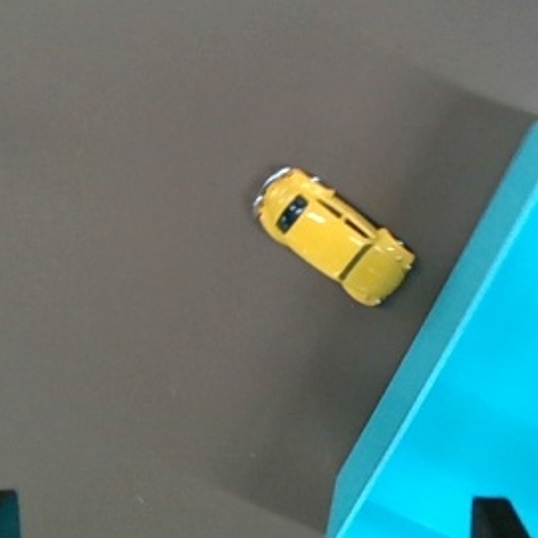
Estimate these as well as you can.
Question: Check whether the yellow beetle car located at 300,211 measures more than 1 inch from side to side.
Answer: yes

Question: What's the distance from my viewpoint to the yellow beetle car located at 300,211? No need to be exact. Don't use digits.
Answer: eighteen inches

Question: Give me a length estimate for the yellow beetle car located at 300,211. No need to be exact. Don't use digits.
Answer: four inches

